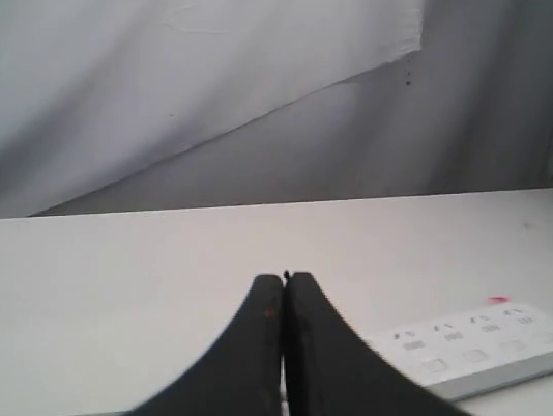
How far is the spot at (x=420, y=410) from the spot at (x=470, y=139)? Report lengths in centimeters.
approx. 113.6 centimeters
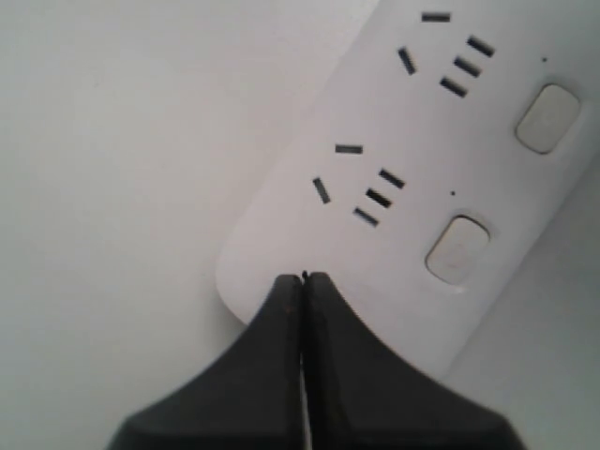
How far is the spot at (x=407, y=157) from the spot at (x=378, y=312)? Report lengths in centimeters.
approx. 4.1 centimeters
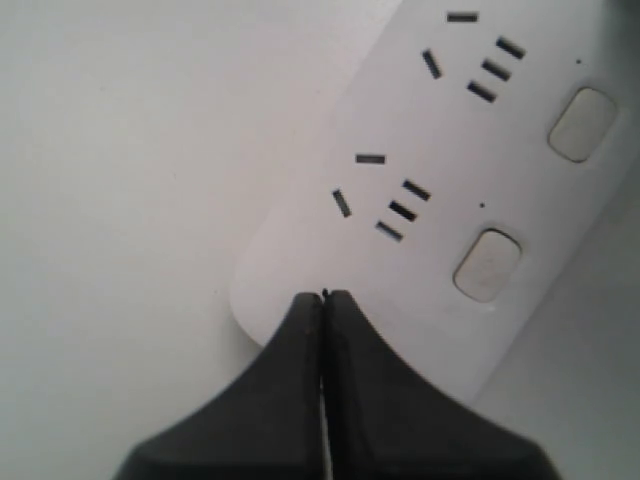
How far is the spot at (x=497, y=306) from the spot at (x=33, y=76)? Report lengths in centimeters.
approx. 14.9 centimeters
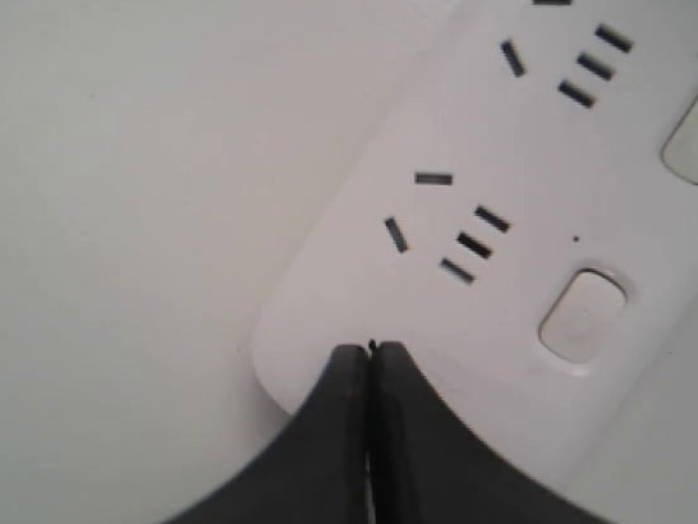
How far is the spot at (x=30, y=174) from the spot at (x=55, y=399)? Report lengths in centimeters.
approx. 5.4 centimeters
